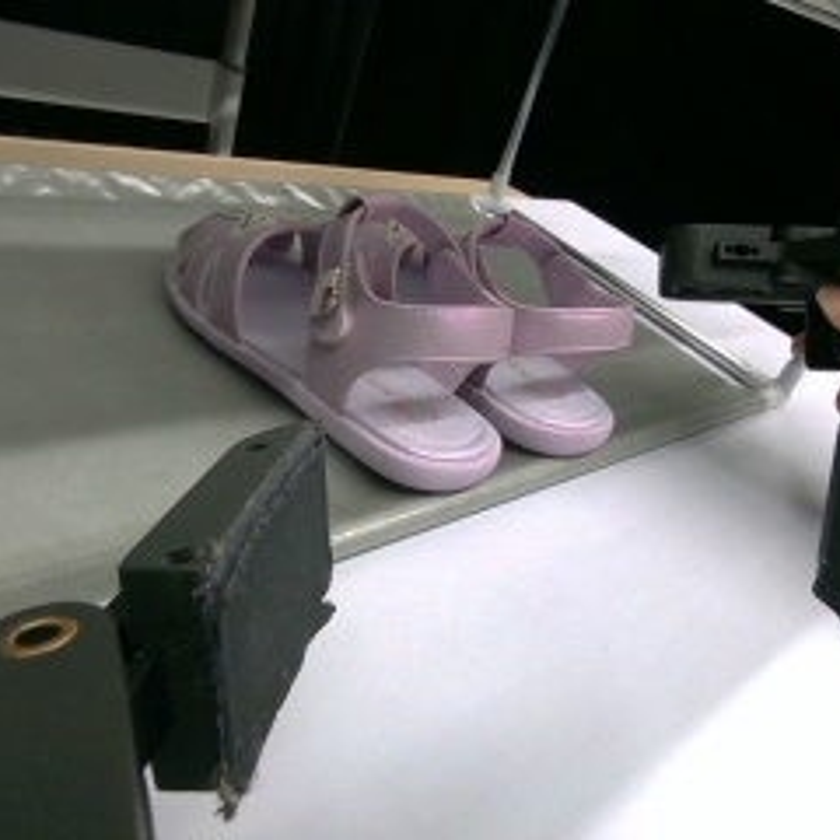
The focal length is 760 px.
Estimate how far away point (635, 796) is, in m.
0.195
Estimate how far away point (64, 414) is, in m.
0.233
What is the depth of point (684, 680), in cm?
23.6
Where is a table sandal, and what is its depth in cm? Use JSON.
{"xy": [327, 327], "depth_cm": 24.1}
